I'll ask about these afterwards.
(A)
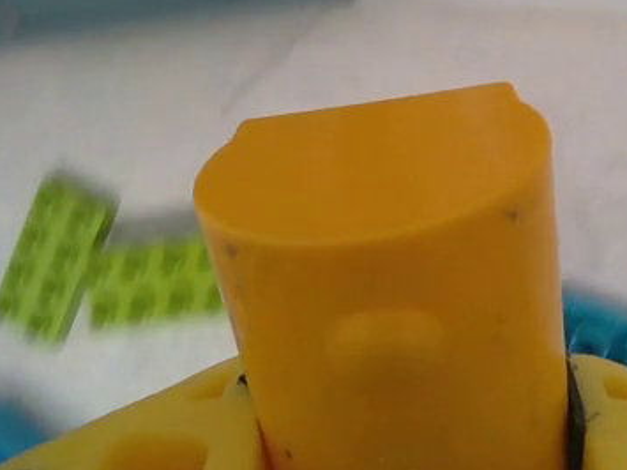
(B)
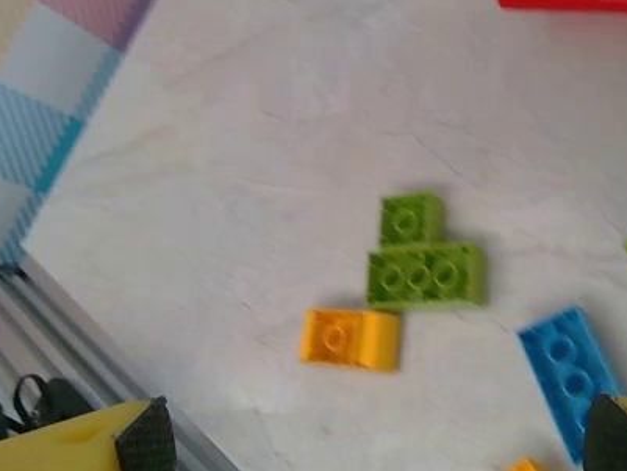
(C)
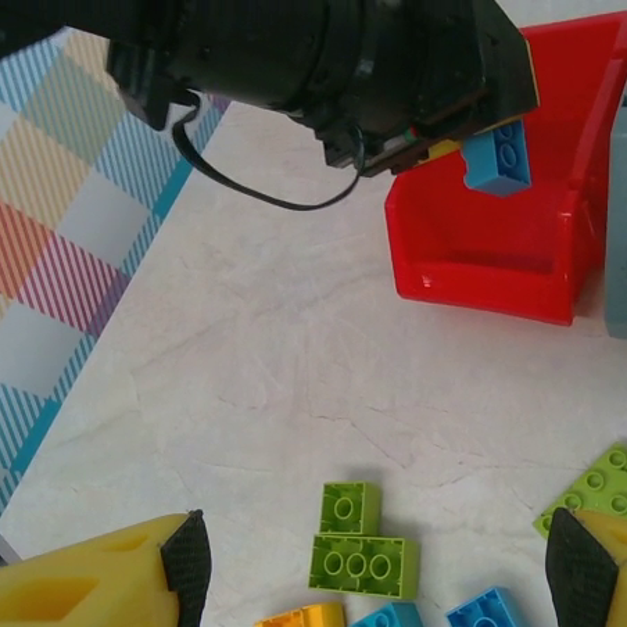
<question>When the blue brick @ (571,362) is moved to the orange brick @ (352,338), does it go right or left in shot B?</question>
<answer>left</answer>
